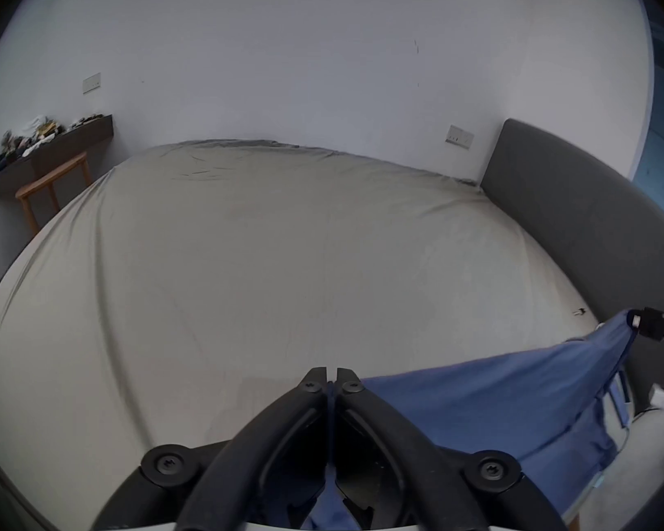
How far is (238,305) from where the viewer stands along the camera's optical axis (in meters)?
0.344

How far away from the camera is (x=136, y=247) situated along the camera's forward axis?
0.391 metres

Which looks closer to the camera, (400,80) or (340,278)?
(340,278)

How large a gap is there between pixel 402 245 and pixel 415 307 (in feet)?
0.630

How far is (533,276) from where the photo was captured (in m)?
0.579

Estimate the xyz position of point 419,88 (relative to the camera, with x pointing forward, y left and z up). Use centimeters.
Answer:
(88.5, -43.2, 88.4)

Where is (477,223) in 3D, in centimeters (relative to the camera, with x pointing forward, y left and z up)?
(77.1, -55.7, 16.4)

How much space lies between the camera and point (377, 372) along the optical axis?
0.300m

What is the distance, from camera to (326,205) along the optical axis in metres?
0.630

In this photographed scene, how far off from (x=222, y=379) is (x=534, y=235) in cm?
127.1

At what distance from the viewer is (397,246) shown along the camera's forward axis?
1.775 ft

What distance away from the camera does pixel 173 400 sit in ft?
0.701

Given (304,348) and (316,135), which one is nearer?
(304,348)

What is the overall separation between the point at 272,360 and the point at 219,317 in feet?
0.353

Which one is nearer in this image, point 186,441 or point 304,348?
point 186,441

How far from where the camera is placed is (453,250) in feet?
1.903

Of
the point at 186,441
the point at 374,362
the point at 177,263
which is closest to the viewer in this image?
the point at 186,441

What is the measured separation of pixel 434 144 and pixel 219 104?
1.136 m

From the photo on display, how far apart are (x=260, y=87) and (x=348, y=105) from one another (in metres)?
0.432

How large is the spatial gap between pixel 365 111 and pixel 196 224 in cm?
95.3

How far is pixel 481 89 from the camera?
84.8 cm

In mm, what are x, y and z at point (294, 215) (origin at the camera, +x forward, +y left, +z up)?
(569, 94, 126)

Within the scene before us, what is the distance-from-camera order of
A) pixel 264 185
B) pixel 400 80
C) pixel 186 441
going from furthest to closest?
pixel 400 80
pixel 264 185
pixel 186 441
